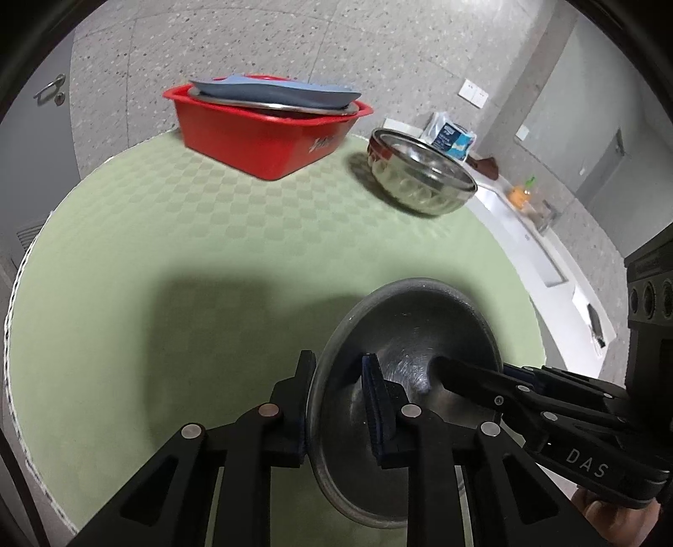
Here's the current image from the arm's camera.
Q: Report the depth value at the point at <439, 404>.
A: 13.8 cm
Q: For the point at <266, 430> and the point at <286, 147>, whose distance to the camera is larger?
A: The point at <286, 147>
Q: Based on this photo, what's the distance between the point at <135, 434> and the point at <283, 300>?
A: 15.9 cm
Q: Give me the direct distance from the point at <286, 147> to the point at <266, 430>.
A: 28.5 cm
